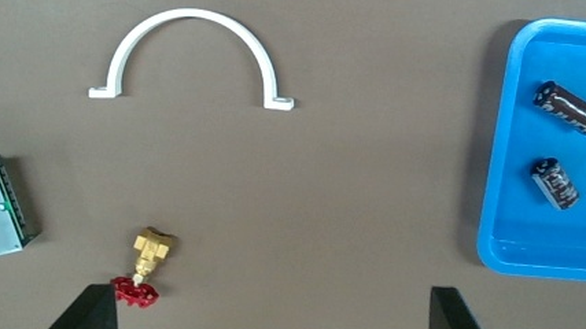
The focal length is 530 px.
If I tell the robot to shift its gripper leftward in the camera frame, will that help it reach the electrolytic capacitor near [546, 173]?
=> No
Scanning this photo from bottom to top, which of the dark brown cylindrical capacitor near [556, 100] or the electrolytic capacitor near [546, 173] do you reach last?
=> The dark brown cylindrical capacitor
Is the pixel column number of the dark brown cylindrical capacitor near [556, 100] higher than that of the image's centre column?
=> Yes
